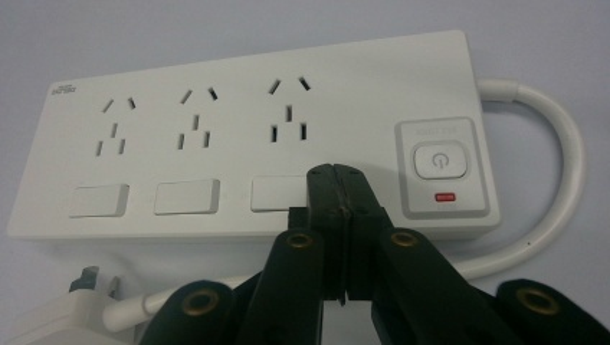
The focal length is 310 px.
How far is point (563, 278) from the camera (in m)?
0.116
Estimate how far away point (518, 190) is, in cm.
12.9
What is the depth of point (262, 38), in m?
0.181
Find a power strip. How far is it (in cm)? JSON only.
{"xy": [176, 148], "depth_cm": 14.0}
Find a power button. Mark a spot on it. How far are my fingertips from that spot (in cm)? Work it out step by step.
Where the fingertips would meet: at (329, 190), depth ≈ 11.2 cm
Power button: at (439, 158), depth ≈ 11.4 cm
Forward = object depth - fingertip depth = 11.4 - 11.2 = 0.2 cm
Right of the fingertips ≈ 4.0 cm
Down from the fingertips ≈ -1.1 cm
Total distance = sqrt(forward^2 + right^2 + down^2) = sqrt(0.2^2 + 4.0^2 + (-1.1)^2) = 4.2 cm
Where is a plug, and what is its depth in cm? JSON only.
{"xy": [64, 322], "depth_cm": 11.3}
